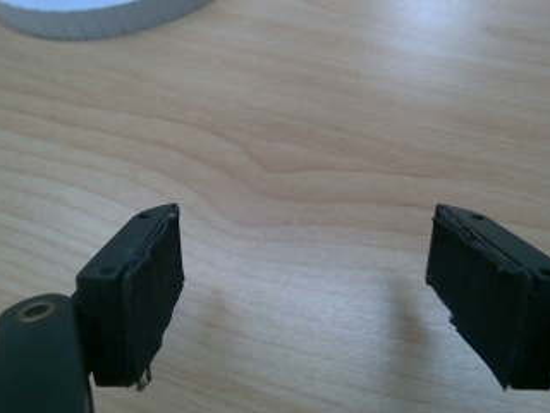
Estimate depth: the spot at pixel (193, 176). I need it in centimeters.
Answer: Looks like 14.5 centimeters.
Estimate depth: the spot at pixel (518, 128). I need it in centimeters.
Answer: Looks like 14.9 centimeters.
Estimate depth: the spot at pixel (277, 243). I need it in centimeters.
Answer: Looks like 13.0 centimeters.
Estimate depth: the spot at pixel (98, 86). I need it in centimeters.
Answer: Looks like 17.3 centimeters.
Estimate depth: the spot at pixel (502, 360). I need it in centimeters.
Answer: Looks like 7.0 centimeters.
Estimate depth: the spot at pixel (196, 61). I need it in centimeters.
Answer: Looks like 17.8 centimeters.
